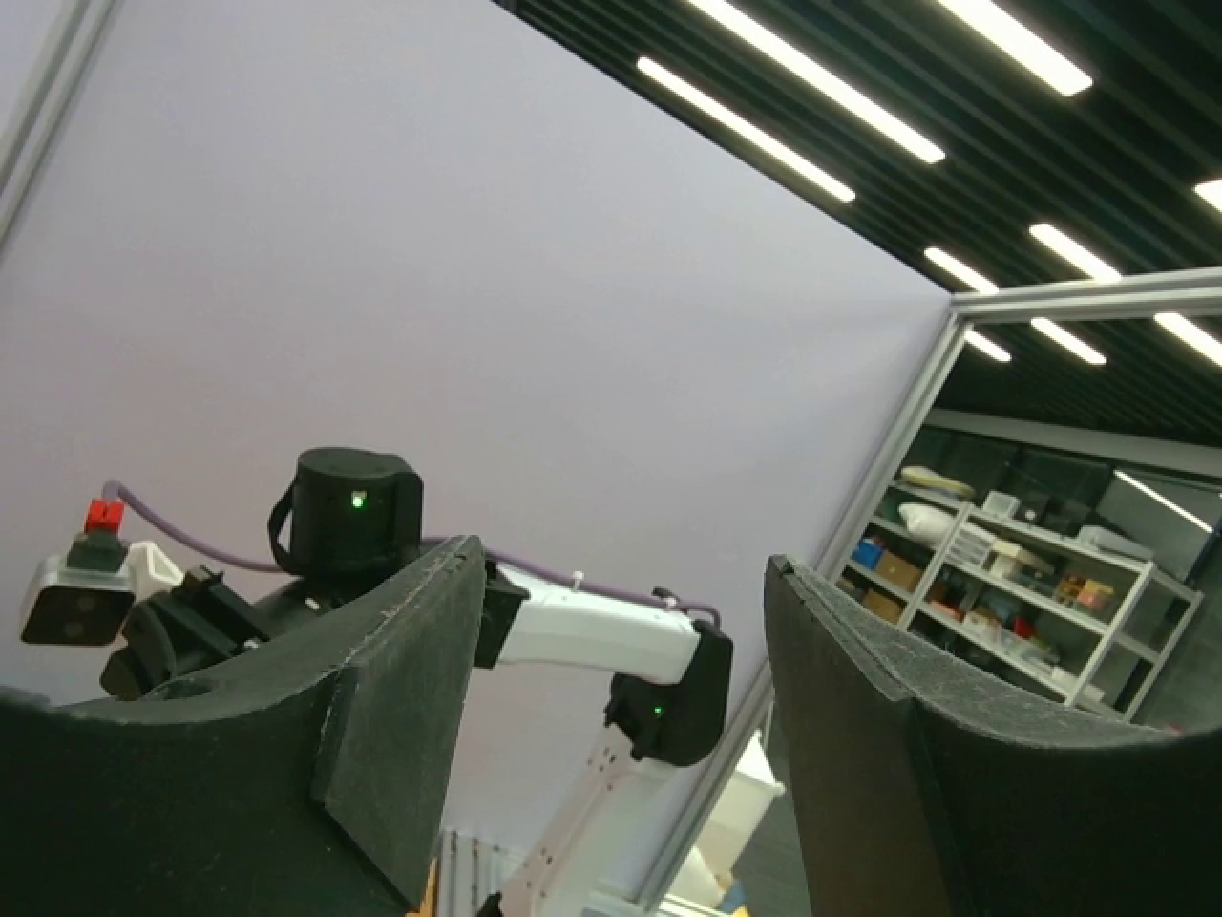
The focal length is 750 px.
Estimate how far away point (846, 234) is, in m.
0.94
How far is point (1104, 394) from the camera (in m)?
4.49
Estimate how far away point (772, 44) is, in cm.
279.4
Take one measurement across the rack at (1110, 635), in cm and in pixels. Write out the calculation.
True size ~ 85.8 cm
Opposite edges: (990, 654), (1047, 531)
Size in the image = sqrt((1047 - 990)**2 + (654 - 531)**2) = 136 px
